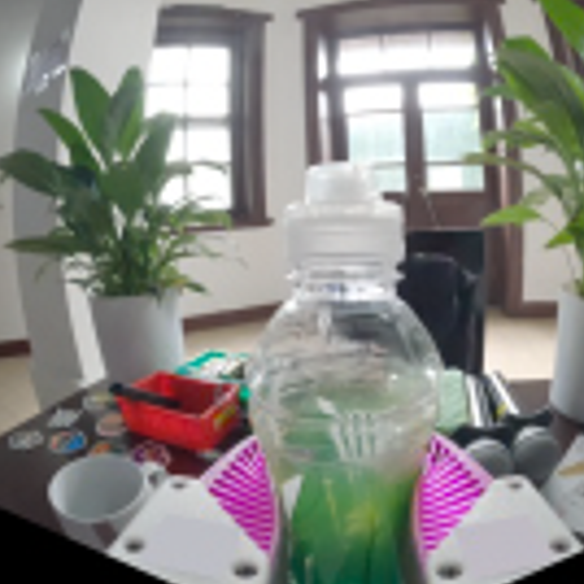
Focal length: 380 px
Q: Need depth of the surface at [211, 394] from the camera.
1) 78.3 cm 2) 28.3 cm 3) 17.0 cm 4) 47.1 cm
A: 4) 47.1 cm
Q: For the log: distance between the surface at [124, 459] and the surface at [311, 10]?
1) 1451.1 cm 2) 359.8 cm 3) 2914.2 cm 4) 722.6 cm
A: 2) 359.8 cm
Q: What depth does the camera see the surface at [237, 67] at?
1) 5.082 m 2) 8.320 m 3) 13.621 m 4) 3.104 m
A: 4) 3.104 m
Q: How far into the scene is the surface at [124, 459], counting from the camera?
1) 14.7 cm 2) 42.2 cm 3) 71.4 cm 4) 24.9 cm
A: 4) 24.9 cm
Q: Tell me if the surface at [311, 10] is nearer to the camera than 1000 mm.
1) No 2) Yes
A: 1) No
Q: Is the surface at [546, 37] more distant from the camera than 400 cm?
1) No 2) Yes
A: 1) No
